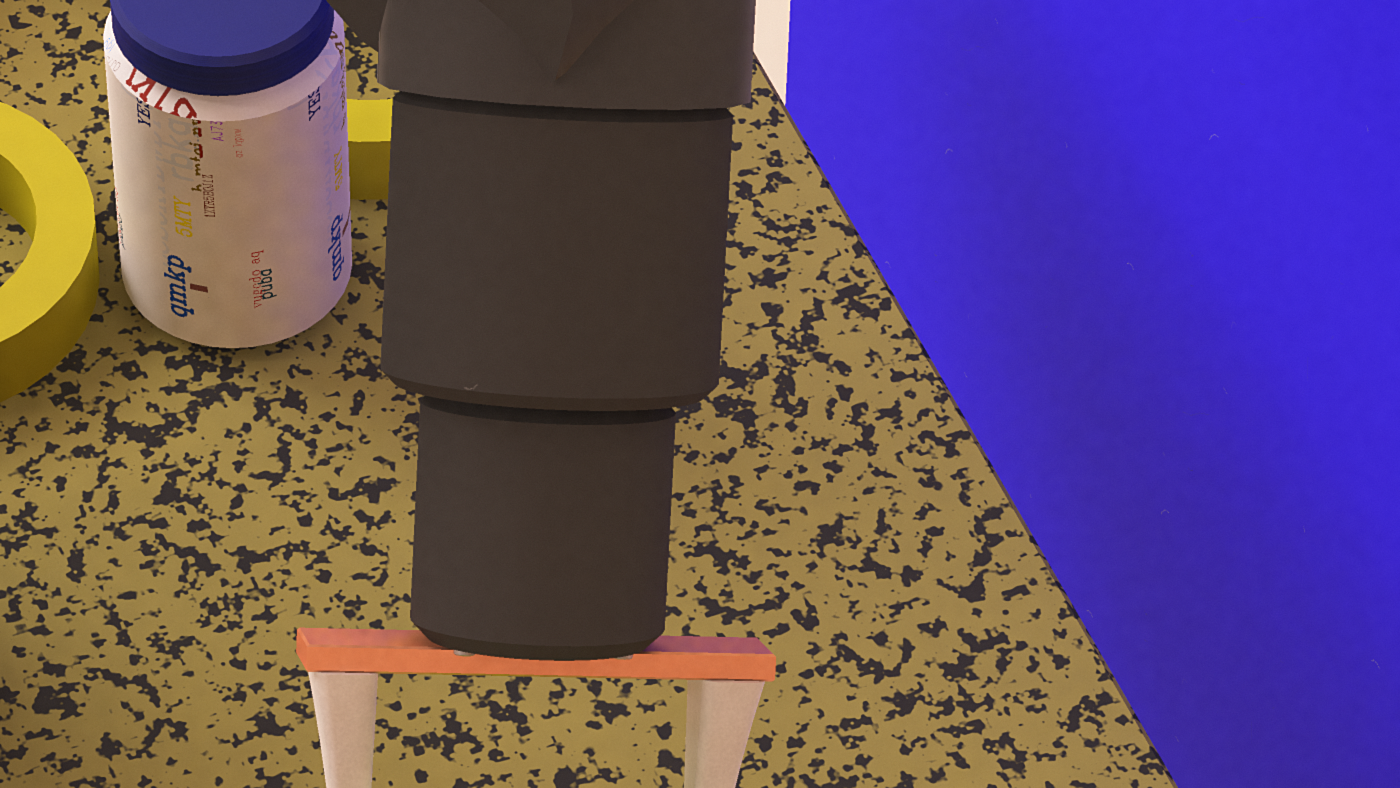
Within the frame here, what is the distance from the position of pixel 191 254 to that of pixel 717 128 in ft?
1.295

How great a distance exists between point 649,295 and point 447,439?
5.5 centimetres

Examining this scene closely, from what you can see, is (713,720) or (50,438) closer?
(713,720)

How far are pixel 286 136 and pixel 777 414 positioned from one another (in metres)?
0.162

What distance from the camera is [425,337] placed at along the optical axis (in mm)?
1190

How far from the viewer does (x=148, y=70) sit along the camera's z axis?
4.985ft

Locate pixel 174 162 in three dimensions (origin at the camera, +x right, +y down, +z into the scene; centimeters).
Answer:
(-14.2, -6.3, 153.7)

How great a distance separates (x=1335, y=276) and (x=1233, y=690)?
22.4cm

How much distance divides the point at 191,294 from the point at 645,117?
418mm

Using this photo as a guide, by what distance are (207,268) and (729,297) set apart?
0.501 ft

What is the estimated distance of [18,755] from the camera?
1499mm

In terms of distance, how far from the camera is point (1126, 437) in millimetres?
1896

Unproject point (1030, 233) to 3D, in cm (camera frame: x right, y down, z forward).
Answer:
(11.3, -5.5, 193.2)

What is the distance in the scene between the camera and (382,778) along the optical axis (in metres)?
1.497

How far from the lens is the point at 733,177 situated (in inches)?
64.79

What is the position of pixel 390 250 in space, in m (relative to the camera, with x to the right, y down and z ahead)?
(-0.066, -0.030, 1.203)

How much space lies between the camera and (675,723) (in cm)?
151.1

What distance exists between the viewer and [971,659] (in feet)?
5.014

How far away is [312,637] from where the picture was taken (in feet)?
3.982

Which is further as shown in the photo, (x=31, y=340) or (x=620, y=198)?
(x=31, y=340)

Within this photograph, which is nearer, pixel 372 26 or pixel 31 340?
pixel 372 26
